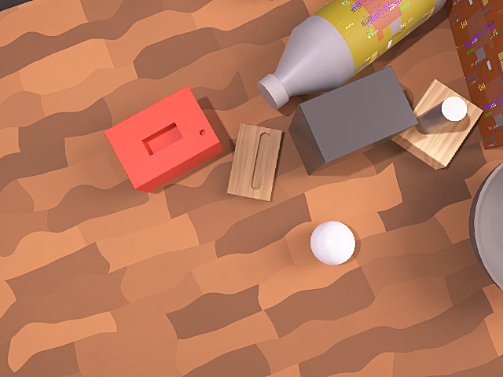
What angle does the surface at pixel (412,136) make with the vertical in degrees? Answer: 90
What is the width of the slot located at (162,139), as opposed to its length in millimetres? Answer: 16
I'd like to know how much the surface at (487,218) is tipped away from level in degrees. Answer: 8
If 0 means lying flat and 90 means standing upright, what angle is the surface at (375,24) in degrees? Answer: 26
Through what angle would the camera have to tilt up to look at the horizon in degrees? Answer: 85
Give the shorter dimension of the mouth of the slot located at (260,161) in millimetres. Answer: 10
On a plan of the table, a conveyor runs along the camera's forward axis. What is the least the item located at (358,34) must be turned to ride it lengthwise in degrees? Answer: 55
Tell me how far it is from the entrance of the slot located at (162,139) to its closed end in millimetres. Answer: 11
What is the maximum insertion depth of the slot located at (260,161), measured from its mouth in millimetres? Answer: 4
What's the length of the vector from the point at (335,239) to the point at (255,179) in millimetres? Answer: 96
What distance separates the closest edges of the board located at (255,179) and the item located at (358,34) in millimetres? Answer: 21
